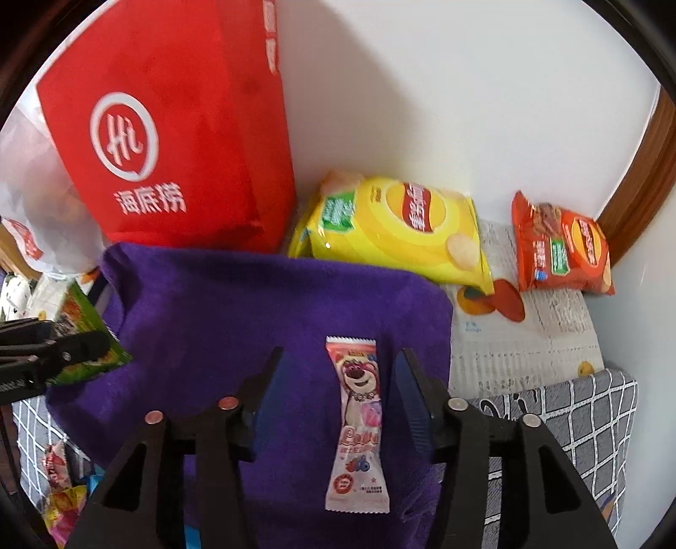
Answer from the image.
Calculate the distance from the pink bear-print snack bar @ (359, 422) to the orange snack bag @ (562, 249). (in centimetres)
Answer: around 28.0 centimeters
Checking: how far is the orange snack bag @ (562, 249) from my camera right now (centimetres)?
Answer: around 21.6 centimeters
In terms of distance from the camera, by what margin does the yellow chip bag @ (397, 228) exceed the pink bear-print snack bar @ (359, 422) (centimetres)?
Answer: around 7.5 centimeters
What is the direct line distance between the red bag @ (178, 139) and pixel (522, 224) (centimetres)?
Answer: around 33.9 centimeters
